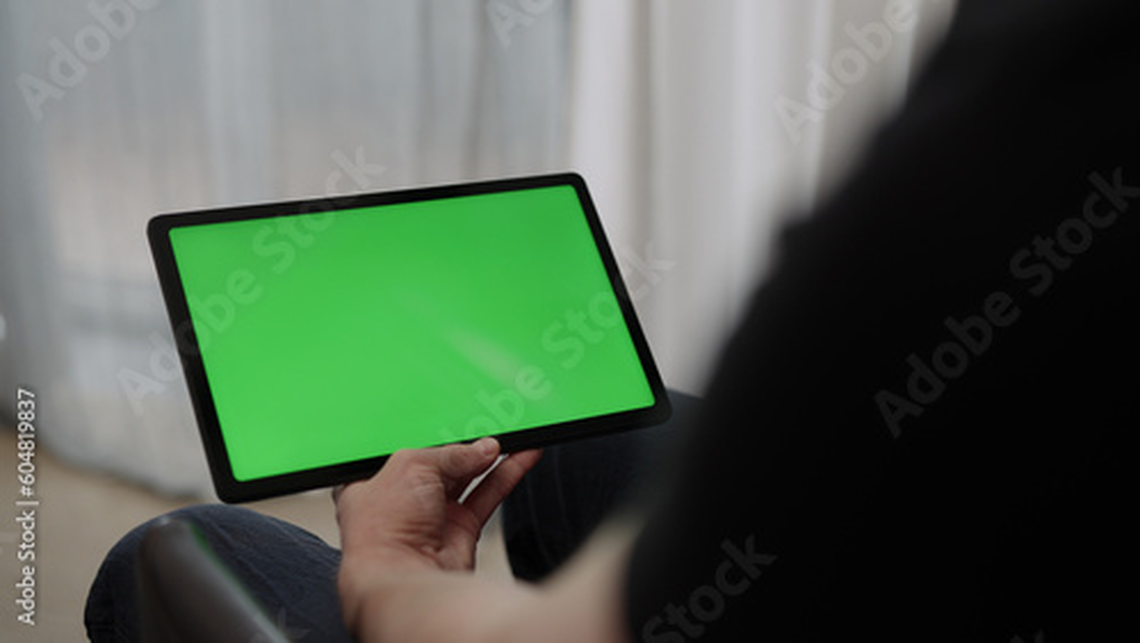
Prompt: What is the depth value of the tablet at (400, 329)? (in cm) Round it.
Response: Roughly 112 centimeters.

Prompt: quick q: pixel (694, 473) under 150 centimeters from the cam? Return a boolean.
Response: True

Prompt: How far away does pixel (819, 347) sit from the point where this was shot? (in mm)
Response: Roughly 705 millimeters.

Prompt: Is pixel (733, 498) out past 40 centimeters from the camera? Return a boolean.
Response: True

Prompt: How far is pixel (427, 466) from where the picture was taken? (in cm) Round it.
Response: Roughly 107 centimeters.

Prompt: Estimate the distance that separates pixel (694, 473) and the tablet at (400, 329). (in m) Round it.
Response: Roughly 0.43 meters.

